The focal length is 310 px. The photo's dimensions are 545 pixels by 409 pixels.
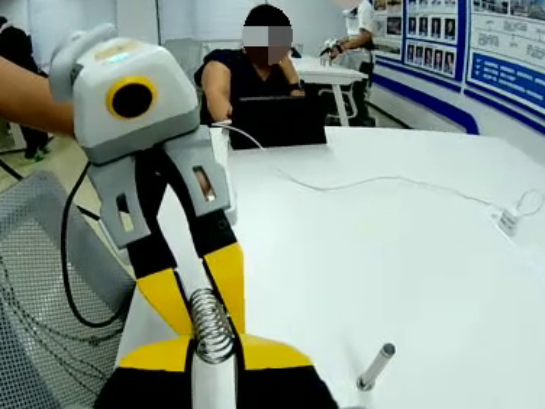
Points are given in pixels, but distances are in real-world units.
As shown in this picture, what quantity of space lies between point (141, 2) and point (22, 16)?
2209mm

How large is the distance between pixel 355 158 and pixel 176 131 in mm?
533

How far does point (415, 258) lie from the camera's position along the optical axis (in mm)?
376

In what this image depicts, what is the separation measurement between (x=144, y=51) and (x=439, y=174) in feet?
2.12

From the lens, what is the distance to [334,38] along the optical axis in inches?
166.46

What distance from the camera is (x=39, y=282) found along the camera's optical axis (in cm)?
21.3

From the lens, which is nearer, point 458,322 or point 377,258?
point 458,322

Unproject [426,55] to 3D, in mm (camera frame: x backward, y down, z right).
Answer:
(-2818, -1596, 1801)

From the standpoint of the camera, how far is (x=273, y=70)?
110.6 centimetres

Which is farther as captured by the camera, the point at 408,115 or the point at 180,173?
the point at 408,115

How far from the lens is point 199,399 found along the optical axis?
0.21 meters

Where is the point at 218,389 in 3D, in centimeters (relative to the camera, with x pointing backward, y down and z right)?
(-22.1, 15.6, -3.9)

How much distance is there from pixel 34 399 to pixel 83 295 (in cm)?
12.7

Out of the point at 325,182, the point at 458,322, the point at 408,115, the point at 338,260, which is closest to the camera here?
the point at 458,322

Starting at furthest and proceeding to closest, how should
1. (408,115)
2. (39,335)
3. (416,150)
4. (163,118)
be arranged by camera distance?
(408,115) > (416,150) > (39,335) > (163,118)

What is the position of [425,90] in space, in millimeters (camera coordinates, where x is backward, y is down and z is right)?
(-3001, -1241, 1790)

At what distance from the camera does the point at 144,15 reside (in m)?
3.61

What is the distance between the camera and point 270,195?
502 millimetres

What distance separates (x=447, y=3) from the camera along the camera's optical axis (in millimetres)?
2202

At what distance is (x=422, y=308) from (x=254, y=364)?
0.29 m

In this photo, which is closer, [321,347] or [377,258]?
[321,347]

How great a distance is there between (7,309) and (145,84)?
22.0cm

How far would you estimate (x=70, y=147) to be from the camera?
2813mm
